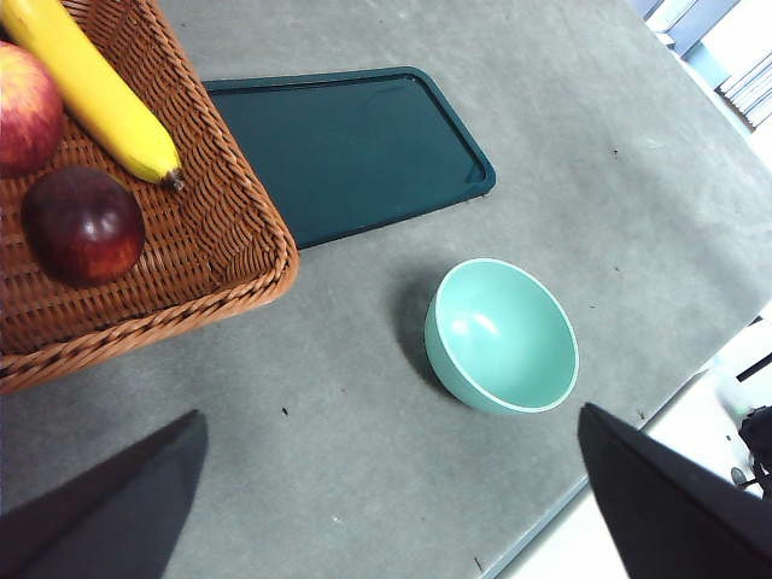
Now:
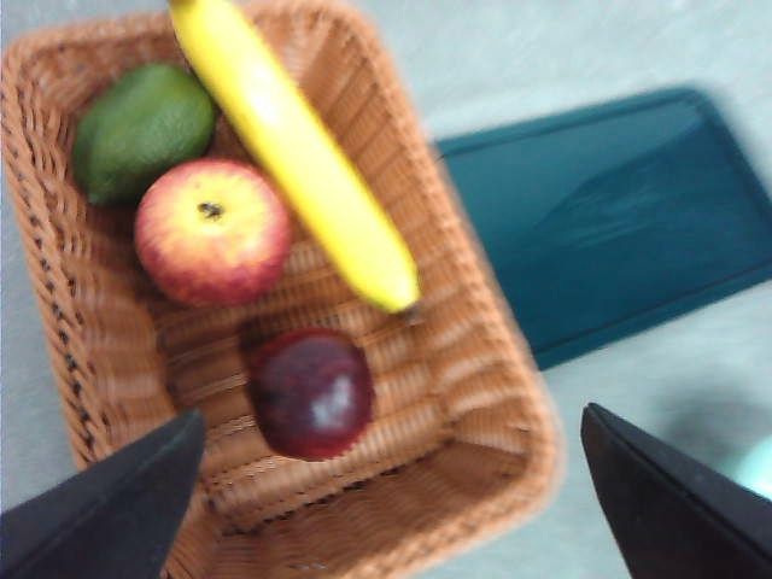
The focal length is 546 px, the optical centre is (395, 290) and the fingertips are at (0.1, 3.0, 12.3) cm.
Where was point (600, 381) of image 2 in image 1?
[347, 257]
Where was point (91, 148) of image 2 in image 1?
out of view
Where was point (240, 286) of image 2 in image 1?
[15, 132]
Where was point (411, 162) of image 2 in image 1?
[175, 64]
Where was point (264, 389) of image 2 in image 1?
[33, 202]
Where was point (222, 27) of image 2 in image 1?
out of view
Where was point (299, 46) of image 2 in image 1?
out of view
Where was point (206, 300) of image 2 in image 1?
out of view
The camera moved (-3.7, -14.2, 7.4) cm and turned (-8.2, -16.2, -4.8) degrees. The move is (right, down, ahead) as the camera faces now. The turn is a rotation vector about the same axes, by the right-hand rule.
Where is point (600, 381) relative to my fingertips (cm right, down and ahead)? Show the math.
Same point in image 1: (347, 257)
Lens distortion: small
Corrected for the turn = (347, 257) rotated by (8.2, 16.2, 4.8) degrees = (510, 178)
Parallax in y = 178 − 381 = -203 px
Pixels from centre = 178 − 290 = -112 px
Depth = (focal length × move down − pixels from centre × move ahead) / parallax = (546 × (-14.2) − (-112) × 7.4) / (-203) = (-7753.2 − (-828.8)) / (-203) = -6924.4 / (-203) = 34.1 cm
Right of the camera = (x − centre x) × depth / focal length = (600 − 395) × 34.1 / 546 = 12.8 cm
Down from the camera = (y − centre y) × depth / focal length = (381 − 290) × 34.1 / 546 = 5.7 cm
Offset = (right, down, depth) − fingertips = (12.8, 5.7, 34.1) − (0.1, 3.0, 12.3) = (12.7, 2.7, 21.8) cm
Would the fingertips close on that exact spot? no
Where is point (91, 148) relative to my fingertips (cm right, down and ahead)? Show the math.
Same point in image 1: out of view, so can't triangulate
Depth by eye ≈ 26.3 cm
Right of the camera = (x − centre x) × depth / focal length = (91 − 395) × 26.3 / 546 = -14.6 cm
Down from the camera = (y − centre y) × depth / focal length = (148 − 290) × 26.3 / 546 = -6.8 cm
Offset = (right, down, depth) − fingertips = (-14.6, -6.8, 26.3) − (0.1, 3.0, 12.3) = (-14.7, -9.8, 14.0) cm
Would the fingertips close on that exact spot? no
